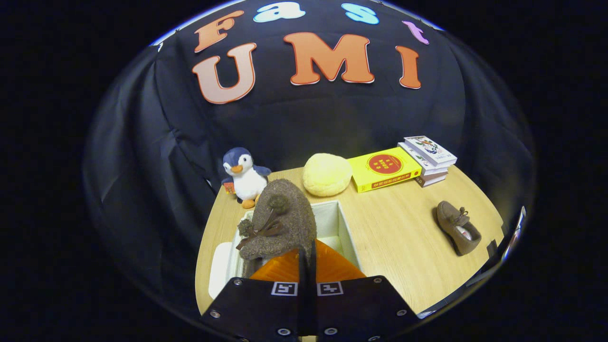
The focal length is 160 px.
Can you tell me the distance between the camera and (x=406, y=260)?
0.925ft

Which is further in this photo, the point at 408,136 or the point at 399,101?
the point at 408,136

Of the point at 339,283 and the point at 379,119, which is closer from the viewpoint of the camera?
the point at 339,283

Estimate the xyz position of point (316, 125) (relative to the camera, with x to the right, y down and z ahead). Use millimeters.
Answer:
(33, -259, 643)

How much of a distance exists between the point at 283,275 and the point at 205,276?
440 mm

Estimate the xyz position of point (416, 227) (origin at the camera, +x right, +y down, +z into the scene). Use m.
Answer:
(0.315, 0.169, 0.356)

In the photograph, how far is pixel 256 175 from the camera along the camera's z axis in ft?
1.635

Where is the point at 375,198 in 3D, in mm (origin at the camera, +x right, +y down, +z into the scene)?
(223, 81, 482)

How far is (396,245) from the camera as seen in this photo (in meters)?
0.326

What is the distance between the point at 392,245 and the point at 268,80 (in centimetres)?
76.5

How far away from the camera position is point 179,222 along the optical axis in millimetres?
587

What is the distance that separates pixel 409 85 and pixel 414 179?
540 millimetres

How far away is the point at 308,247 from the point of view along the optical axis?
125 mm

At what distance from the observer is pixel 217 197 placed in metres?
0.587

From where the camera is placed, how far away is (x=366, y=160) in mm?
584

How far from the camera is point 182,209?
0.620 meters

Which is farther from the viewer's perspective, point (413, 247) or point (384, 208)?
point (384, 208)

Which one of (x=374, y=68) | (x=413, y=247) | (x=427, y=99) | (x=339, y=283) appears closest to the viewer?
(x=339, y=283)

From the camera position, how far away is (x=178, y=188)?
0.607 metres

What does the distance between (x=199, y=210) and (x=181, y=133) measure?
1.668ft

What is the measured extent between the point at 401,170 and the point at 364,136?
0.285 metres

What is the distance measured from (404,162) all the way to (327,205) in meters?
0.419

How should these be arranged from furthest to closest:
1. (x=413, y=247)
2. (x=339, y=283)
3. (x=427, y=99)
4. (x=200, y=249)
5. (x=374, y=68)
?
(x=427, y=99)
(x=374, y=68)
(x=200, y=249)
(x=413, y=247)
(x=339, y=283)
